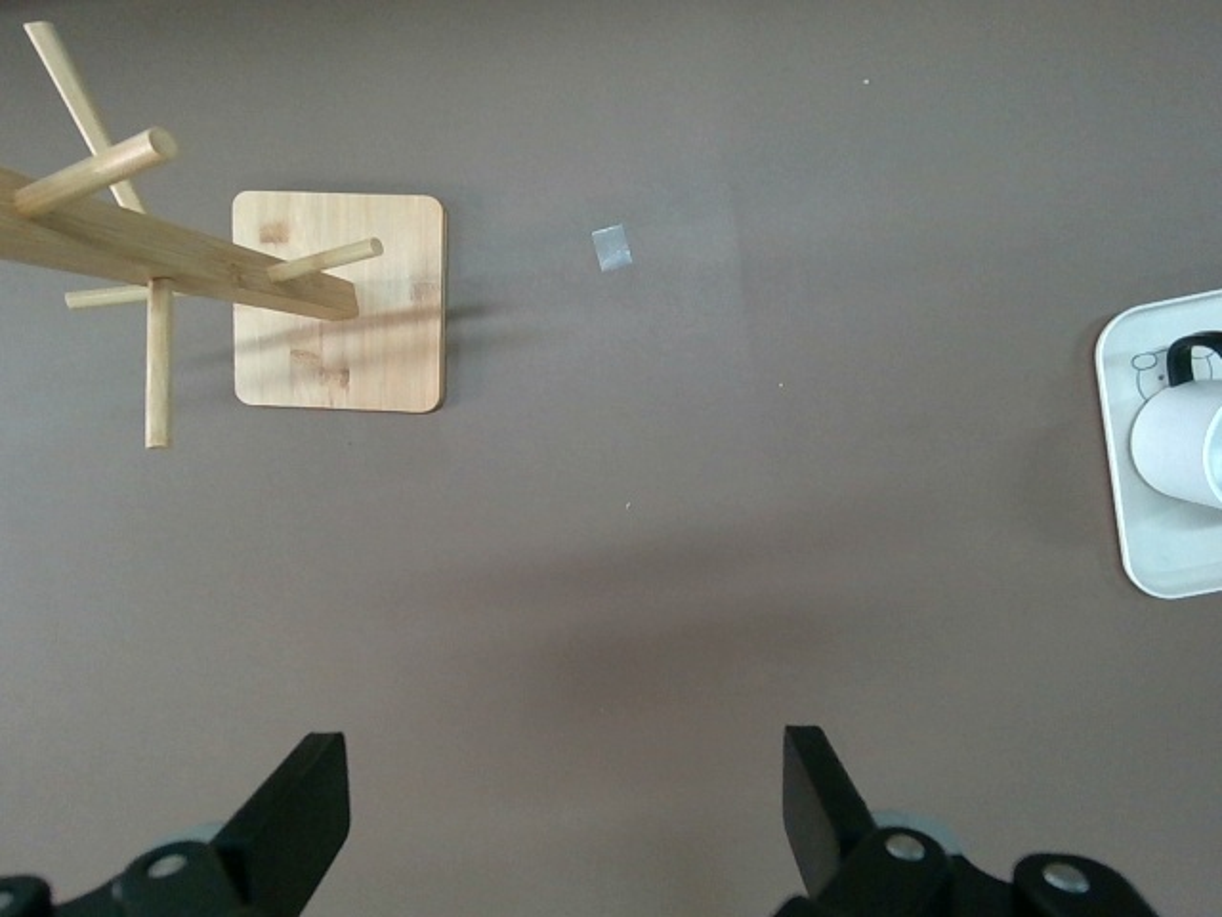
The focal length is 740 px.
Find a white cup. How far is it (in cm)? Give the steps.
Position in the image: (1177, 428)
Opposite edges: (1176, 341), (1176, 497)
Size in the image = 497 - 341 = 156 px
Physical size ≈ 11.5 cm
Distance = focal length · physical size / size in the image = 740 · 11.5 / 156 = 54.6 cm
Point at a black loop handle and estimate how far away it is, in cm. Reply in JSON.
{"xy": [1186, 354], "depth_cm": 52.8}
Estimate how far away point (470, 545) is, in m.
0.578
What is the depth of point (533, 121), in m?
0.541
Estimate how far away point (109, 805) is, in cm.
61.8
